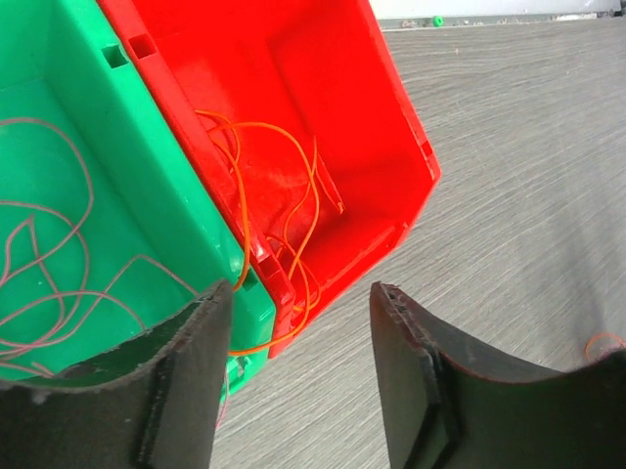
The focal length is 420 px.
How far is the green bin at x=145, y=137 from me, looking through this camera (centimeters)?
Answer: About 14.2 centimeters from the camera.
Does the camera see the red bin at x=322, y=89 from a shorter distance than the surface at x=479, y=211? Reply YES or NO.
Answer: YES
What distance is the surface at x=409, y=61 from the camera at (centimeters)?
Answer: Its depth is about 33.1 centimeters.
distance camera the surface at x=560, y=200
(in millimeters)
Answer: About 458 millimeters.
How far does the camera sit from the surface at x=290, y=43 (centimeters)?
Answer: 24.1 centimeters or so.
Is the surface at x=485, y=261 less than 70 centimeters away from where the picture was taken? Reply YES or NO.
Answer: YES
